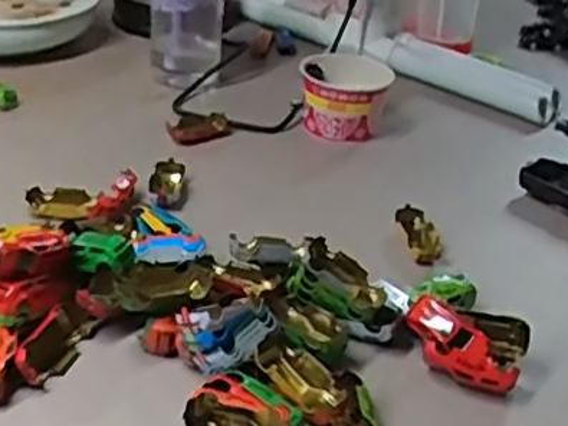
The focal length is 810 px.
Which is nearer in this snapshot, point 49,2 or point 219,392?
point 219,392

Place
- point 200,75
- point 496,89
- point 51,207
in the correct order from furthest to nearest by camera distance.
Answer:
point 200,75 → point 496,89 → point 51,207

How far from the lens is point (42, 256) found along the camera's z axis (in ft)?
1.746

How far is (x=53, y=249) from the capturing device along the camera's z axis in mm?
541

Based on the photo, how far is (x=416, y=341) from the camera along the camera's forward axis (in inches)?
22.11

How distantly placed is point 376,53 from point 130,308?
1.803ft

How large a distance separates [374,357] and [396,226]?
0.151 meters

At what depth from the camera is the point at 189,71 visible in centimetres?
92.9

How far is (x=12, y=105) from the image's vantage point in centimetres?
82.9

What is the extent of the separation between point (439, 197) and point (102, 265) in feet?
0.976

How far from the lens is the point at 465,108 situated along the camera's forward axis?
0.835m

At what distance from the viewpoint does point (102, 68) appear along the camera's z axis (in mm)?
907

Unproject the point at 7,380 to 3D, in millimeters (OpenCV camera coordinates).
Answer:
(-171, 104, 505)

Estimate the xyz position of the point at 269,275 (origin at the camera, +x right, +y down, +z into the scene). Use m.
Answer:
(-0.010, 0.046, 0.590)

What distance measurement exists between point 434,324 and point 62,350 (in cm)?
25.0

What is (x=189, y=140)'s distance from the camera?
2.643 feet

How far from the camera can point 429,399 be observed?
526mm

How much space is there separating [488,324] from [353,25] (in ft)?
1.774

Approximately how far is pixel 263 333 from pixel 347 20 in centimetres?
56.8

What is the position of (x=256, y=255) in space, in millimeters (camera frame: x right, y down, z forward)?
(-20, 31, 593)

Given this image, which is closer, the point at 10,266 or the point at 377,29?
the point at 10,266

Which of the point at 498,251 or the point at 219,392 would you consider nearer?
the point at 219,392

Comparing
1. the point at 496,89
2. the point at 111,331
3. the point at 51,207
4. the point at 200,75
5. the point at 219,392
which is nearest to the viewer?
the point at 219,392
